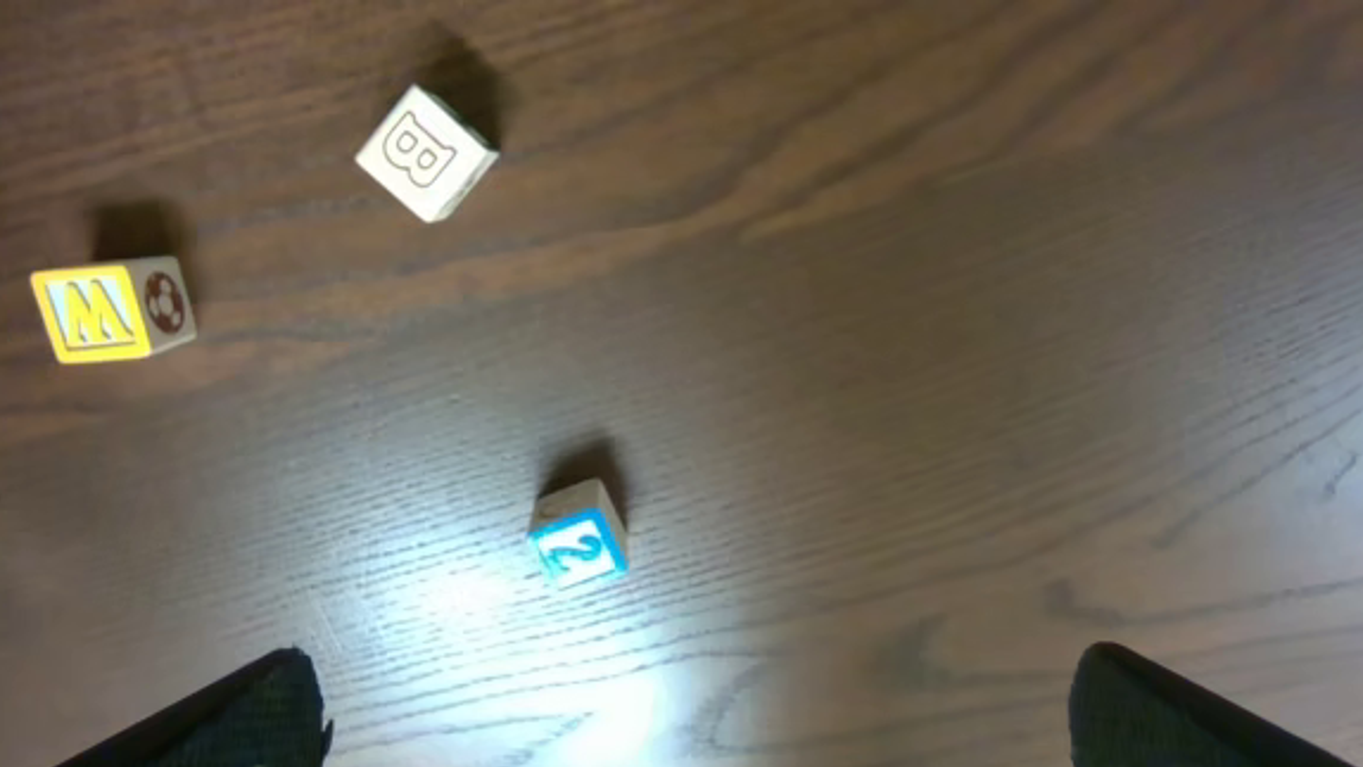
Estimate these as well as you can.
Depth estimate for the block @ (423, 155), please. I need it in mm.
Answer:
I'd estimate 240 millimeters.
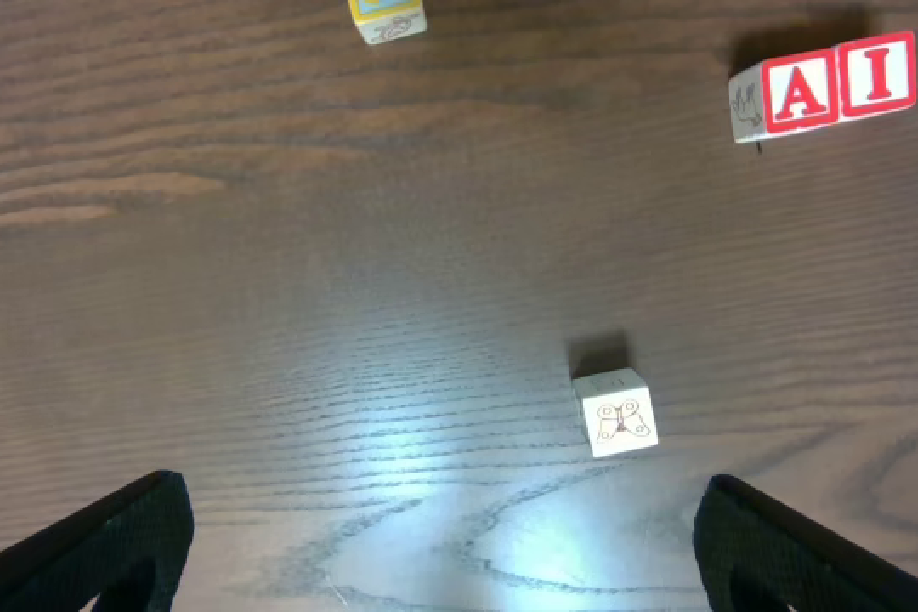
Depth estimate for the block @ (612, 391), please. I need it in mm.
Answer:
I'd estimate 247 millimeters.
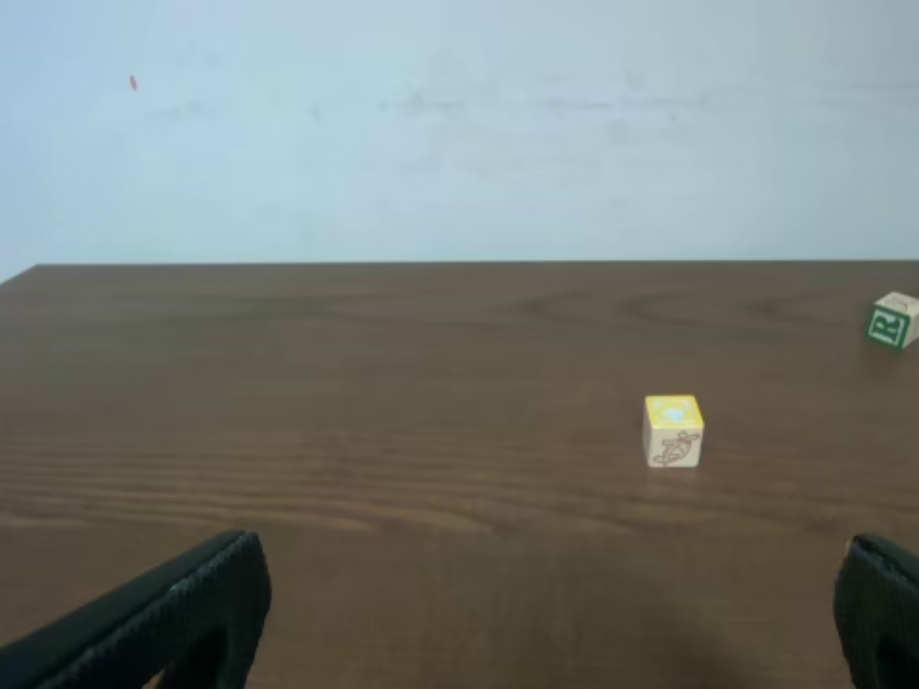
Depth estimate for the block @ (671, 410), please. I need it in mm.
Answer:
I'd estimate 355 millimeters.
